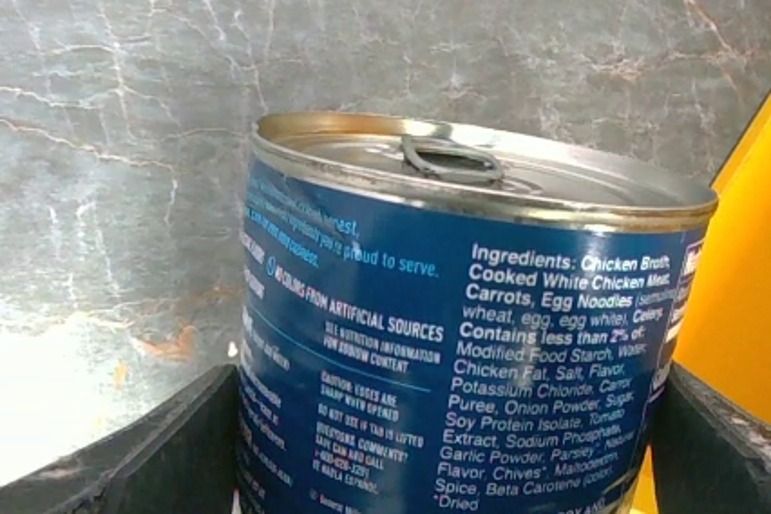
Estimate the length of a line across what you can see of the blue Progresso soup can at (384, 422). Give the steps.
Actual span ~ 6.7 cm
Edges: (244, 412), (644, 443)
Span in pixels = sqrt((644 - 244)**2 + (443 - 412)**2) = 401 px
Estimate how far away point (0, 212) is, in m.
0.226
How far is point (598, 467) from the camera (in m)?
0.111
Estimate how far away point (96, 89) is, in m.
0.237
